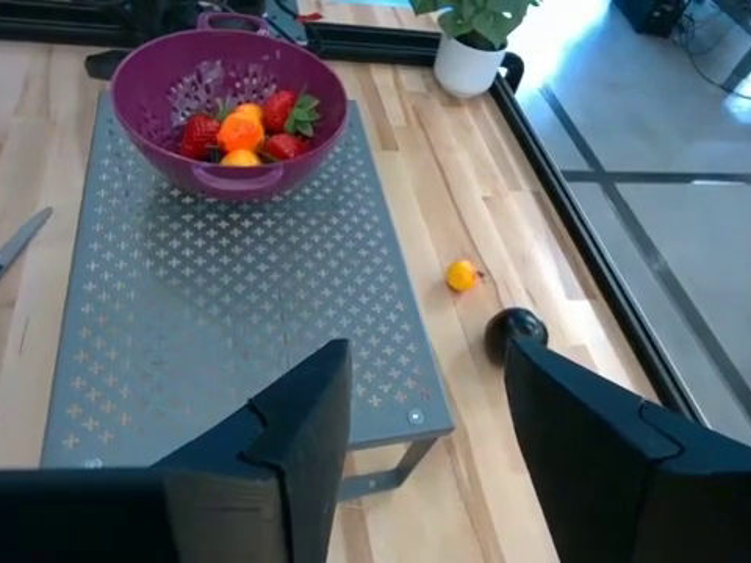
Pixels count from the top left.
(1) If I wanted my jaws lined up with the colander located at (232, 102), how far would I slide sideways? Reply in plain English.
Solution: The left/right displacement of the colander located at (232, 102) relative to the tool tip is 13.3 cm to the left.
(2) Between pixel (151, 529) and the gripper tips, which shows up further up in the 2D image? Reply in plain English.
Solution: In the 2D image, the gripper tips appear further up.
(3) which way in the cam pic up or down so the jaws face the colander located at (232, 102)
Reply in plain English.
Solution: In image space, the end effector points at the colander located at (232, 102) after moving up.
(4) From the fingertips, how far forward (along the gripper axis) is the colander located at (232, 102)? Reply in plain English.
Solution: Moving straight along its axis, the tool tip reaches the level of the colander located at (232, 102) after 31.6 cm.
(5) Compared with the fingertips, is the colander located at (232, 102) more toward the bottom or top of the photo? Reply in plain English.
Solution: The colander located at (232, 102) is nearer the top of the photo than the fingertips.
